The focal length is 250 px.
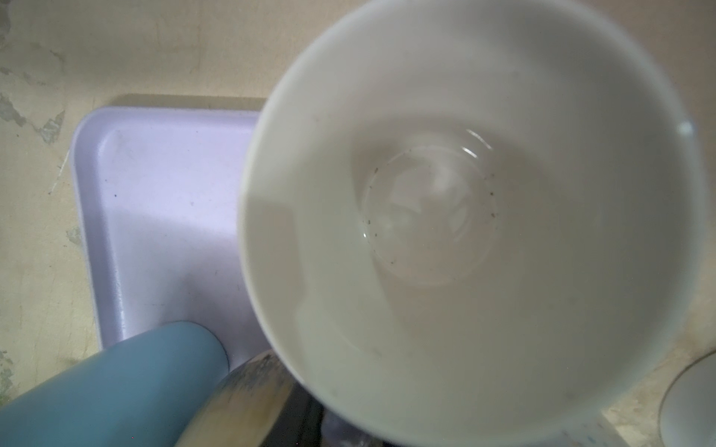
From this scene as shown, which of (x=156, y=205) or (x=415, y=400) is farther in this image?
(x=156, y=205)

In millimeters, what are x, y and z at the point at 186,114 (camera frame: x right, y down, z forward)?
(-97, -57, 146)

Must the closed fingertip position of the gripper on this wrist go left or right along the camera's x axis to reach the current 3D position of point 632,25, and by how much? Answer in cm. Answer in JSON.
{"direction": "right", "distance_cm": 12.7}

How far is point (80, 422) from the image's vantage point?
0.321 ft

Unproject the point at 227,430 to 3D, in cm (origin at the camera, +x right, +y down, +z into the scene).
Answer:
(-4.7, 7.3, 9.3)

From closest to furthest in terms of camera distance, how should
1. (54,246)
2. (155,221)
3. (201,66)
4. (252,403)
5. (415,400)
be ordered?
(415,400)
(252,403)
(201,66)
(155,221)
(54,246)

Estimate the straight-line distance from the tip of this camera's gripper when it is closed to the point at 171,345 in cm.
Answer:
12.2

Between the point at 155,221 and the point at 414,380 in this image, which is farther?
the point at 155,221

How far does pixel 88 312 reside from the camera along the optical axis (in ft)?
0.646

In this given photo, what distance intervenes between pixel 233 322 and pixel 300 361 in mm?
135

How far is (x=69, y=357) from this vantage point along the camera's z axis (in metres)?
0.209

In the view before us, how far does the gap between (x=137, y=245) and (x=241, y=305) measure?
0.082 metres

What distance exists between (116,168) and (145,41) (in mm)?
77

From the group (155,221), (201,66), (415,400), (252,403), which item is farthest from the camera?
(155,221)

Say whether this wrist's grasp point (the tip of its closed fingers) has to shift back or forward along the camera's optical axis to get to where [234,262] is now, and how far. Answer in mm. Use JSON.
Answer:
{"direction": "forward", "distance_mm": 70}

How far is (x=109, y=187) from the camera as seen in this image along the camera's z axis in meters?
0.168

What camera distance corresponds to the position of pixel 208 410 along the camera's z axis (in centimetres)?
10.8

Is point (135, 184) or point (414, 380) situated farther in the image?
point (135, 184)

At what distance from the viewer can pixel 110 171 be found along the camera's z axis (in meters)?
0.165

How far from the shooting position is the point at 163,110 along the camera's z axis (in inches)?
5.73

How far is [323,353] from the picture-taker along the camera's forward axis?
0.222 ft

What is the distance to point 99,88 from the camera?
160mm

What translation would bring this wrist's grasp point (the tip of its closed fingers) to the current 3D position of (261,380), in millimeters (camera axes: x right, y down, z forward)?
(-39, 15, 15)

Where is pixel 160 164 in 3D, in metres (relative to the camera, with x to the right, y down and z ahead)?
(-0.122, -0.033, 0.159)

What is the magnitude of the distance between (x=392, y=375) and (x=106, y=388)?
131mm

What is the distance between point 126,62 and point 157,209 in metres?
0.086

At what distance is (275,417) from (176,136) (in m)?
0.153
